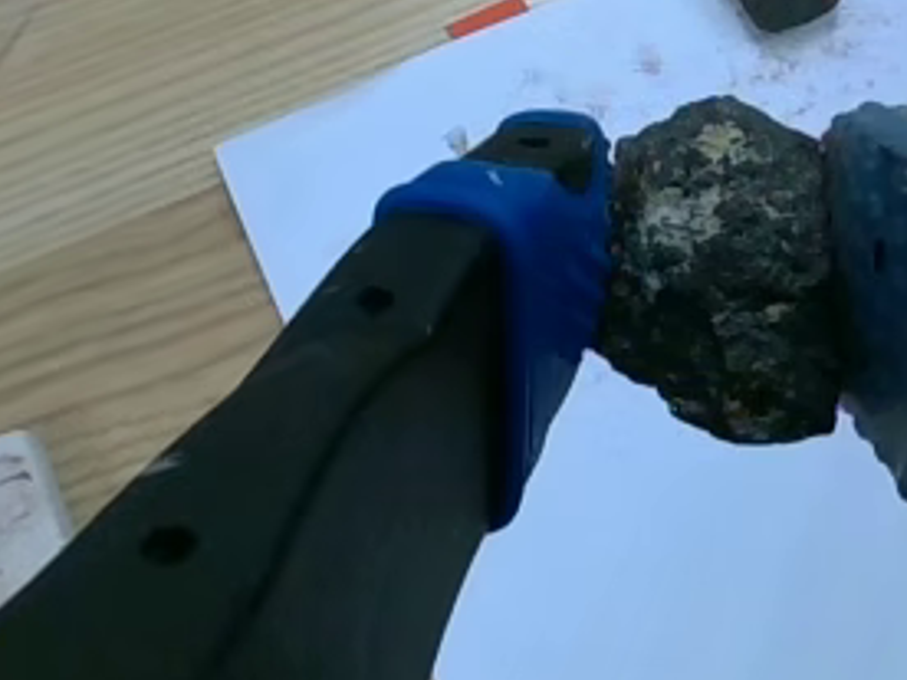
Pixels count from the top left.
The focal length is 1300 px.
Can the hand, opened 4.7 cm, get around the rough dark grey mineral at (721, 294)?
yes
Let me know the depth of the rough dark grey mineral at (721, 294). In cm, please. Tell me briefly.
The rough dark grey mineral at (721, 294) appears at a camera distance of 12.8 cm.
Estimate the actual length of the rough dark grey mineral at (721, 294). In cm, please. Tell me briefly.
End to end, the rough dark grey mineral at (721, 294) spans about 3.6 cm.
